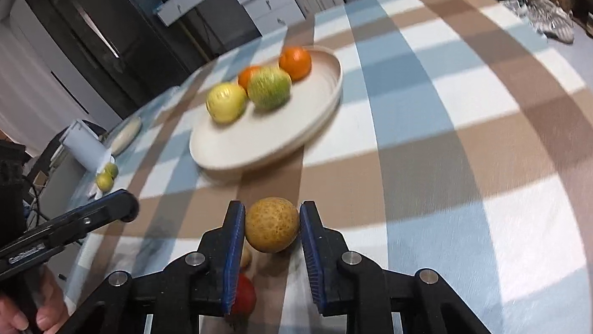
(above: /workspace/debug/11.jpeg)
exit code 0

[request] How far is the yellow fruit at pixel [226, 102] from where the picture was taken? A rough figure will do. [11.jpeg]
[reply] 30 cm
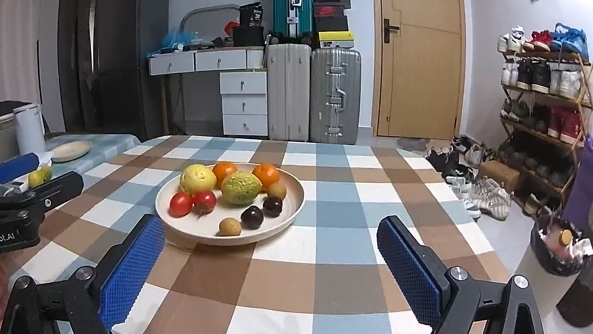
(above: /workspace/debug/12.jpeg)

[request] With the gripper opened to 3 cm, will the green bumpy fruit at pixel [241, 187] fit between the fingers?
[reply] No
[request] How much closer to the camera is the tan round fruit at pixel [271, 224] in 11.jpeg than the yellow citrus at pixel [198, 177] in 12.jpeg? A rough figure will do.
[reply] 22 cm
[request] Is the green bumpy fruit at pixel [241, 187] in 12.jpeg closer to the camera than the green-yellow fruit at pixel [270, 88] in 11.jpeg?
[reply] No
